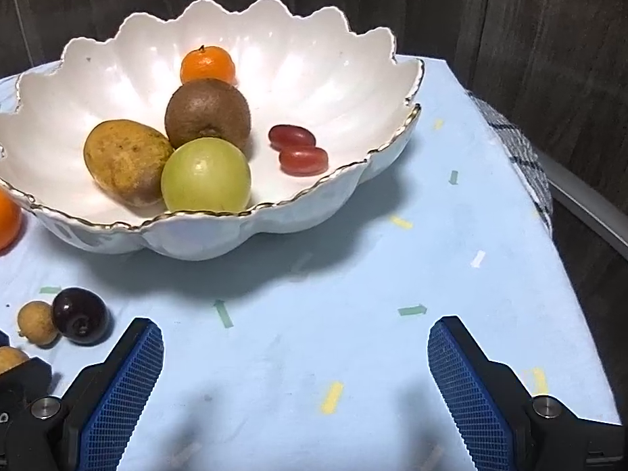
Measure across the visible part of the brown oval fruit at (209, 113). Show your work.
Physical size ~ 5.1 cm
Opposite edges: (166, 111), (250, 116)
Apparent size = sqrt((250 - 166)**2 + (116 - 111)**2) = 84 px
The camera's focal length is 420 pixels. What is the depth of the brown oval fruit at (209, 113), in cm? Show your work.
Depth = focal length * physical size / apparent size = 420 * 5.1 / 84 = 25.5 cm
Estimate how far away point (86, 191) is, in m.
0.244
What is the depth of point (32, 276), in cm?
20.6
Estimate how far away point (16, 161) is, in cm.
20.6
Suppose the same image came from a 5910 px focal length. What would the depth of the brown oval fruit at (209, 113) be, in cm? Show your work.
Depth = focal length * physical size / apparent size = 5910 * 5.1 / 84 = 358.8 cm
